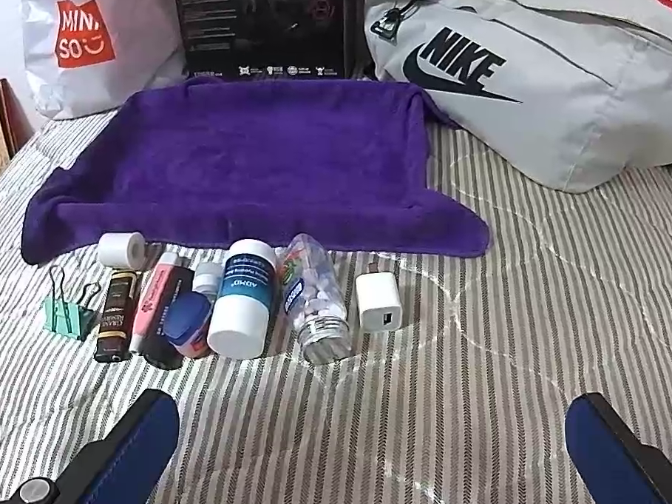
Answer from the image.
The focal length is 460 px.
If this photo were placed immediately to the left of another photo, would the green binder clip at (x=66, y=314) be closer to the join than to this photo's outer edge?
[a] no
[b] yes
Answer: [a] no
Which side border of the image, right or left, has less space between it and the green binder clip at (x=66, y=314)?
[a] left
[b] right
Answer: [a] left
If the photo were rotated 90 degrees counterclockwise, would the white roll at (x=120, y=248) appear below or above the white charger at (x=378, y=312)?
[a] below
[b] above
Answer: [a] below
